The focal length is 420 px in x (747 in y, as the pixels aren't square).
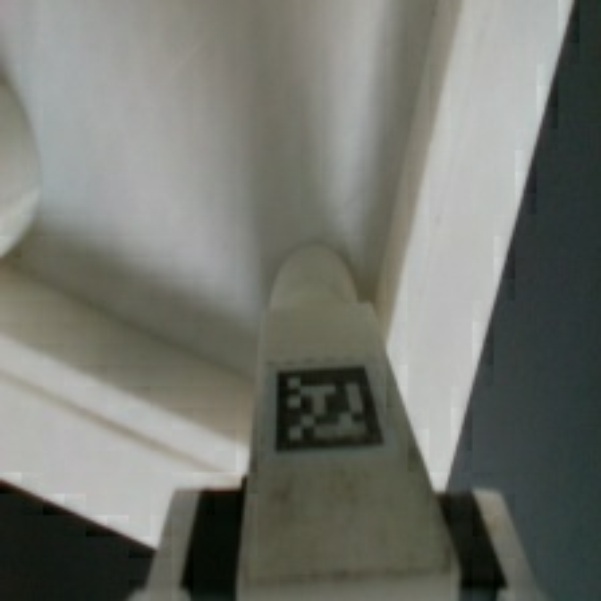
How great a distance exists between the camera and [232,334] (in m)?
0.153

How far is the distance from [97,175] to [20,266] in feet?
0.113

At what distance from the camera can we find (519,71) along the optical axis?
11.2 cm

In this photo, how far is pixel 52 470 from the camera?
0.435 ft

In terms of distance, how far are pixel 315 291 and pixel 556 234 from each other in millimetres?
88

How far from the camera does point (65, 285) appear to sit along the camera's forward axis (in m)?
0.149

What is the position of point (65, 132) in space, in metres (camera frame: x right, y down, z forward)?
(-0.079, -0.030, 0.141)

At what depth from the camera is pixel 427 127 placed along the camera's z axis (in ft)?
0.406

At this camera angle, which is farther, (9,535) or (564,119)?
(9,535)

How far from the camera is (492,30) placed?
110mm

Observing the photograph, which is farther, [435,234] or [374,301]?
[374,301]

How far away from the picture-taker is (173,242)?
147mm

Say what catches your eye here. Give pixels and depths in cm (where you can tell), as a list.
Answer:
- leg [328,403]
- tray floor [215,189]: 14.4 cm

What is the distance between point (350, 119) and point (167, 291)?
7.2 cm

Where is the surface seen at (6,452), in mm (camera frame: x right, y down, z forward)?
(-93, 27, 132)

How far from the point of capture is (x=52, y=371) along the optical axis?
128 mm

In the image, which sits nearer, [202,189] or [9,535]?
[202,189]
